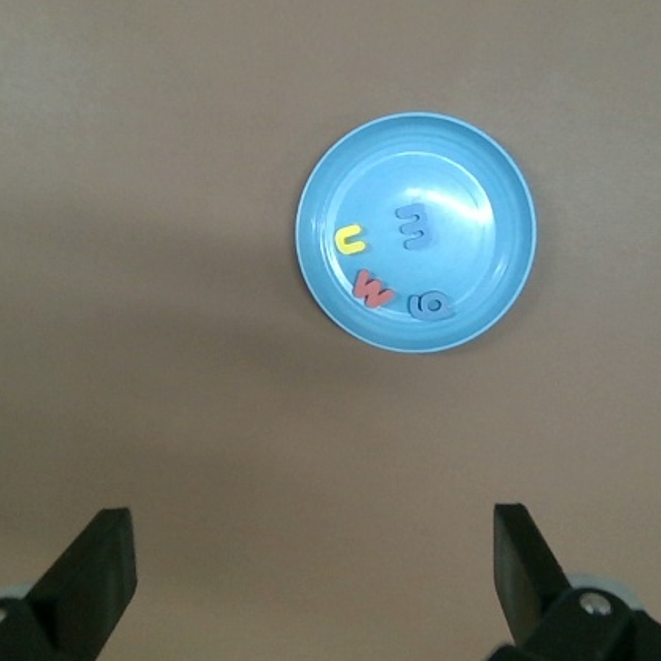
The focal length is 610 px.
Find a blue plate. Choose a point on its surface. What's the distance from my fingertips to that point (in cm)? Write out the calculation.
Where the fingertips would meet: at (315, 513), depth ≈ 16.4 cm
Blue plate: at (417, 226), depth ≈ 51.7 cm
Ahead = object depth − fingertip depth = 51.7 − 16.4 = 35.3 cm
Right of the fingertips ≈ 6.3 cm
Down from the fingertips ≈ -11.5 cm
Distance = √(ahead² + right² + down²) = √(35.3² + 6.3² + (-11.5)²) = 37.7 cm
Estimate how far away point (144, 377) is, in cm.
56.6
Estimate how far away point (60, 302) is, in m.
0.564
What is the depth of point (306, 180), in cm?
52.8
